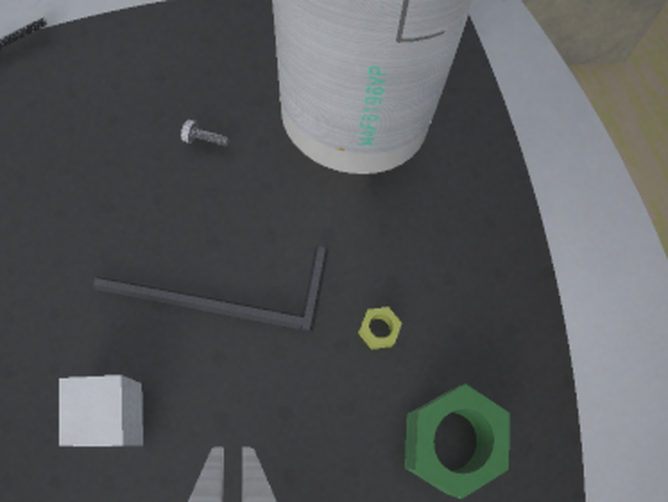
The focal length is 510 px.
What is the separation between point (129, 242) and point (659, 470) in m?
0.235

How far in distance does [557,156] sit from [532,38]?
0.074 m

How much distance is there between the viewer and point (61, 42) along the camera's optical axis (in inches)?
8.94

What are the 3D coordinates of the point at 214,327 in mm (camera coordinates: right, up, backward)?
(-43, -27, -177)

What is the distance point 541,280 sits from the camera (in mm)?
193

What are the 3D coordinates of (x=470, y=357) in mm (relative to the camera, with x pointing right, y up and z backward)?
(50, -37, -180)

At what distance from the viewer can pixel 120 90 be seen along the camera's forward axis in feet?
0.705

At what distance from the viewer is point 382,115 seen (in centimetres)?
16.8

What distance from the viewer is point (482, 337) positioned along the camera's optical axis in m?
0.183

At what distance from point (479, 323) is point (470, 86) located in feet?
0.362

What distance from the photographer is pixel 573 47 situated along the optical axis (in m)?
1.414

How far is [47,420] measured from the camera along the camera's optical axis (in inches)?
6.29

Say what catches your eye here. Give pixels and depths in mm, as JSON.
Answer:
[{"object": "bottle", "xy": [371, 15], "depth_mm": 126}, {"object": "hex key", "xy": [231, 307], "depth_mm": 176}, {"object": "nut", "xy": [387, 320], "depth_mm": 179}, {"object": "bolt", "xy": [196, 133], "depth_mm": 200}, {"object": "cube", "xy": [101, 411], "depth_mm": 142}]

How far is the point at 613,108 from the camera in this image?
1460mm
